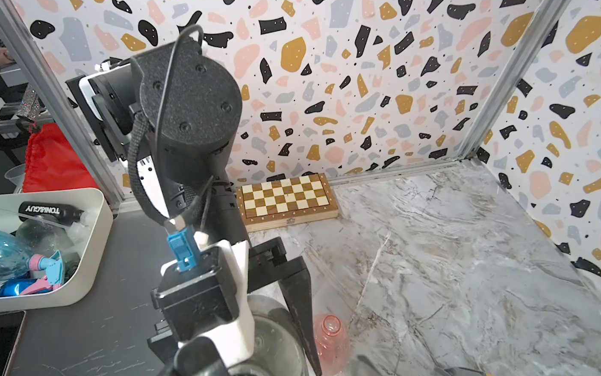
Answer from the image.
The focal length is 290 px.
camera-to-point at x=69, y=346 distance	0.478 meters
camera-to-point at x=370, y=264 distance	0.646 meters
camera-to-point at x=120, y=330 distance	0.506 meters
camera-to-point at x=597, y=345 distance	0.570 meters
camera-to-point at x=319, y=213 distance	0.702 meters
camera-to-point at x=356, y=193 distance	0.783 meters
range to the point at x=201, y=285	0.115 meters
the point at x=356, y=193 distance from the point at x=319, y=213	0.137 meters
